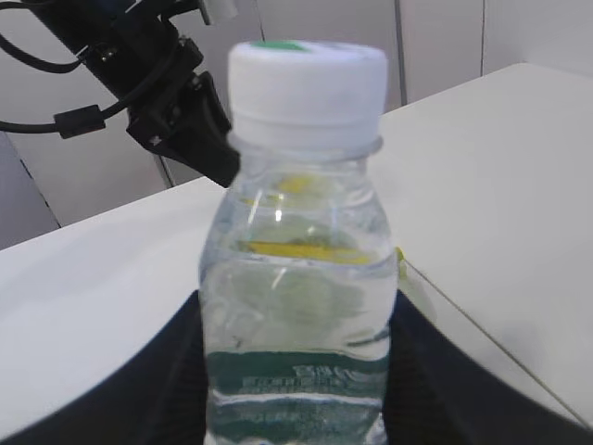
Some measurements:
Question: Which has the larger distance to the camera, the spot at <273, 23> or the spot at <62, 402>?
Answer: spot at <273, 23>

Question: Which has the larger distance to the camera, the spot at <117, 348> or the spot at <228, 160>?
Answer: spot at <117, 348>

Question: Which has the larger distance to the camera, the spot at <50, 326> or the spot at <332, 21>?
Answer: spot at <332, 21>

Question: Depth of the spot at <521, 204> from the viewer (mm)? Just the number.
Answer: 630

Question: Distance from the spot at <50, 326> to the spot at <228, 160> (mm)? Just the number.
Answer: 407

